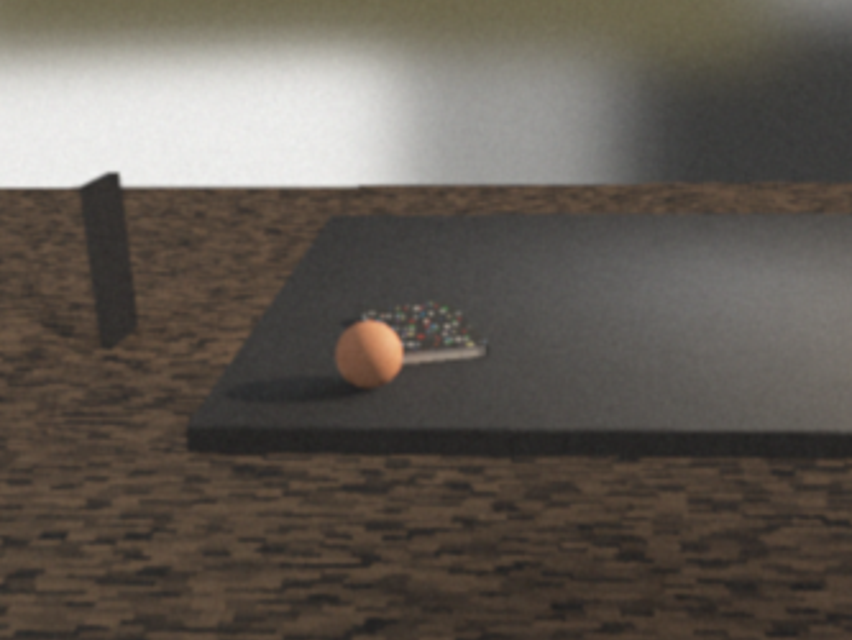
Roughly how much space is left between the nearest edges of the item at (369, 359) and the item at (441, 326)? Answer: 1 inch
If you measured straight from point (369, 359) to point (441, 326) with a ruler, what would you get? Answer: 8 inches
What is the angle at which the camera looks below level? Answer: 18°
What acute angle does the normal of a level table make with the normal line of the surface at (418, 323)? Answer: 0°
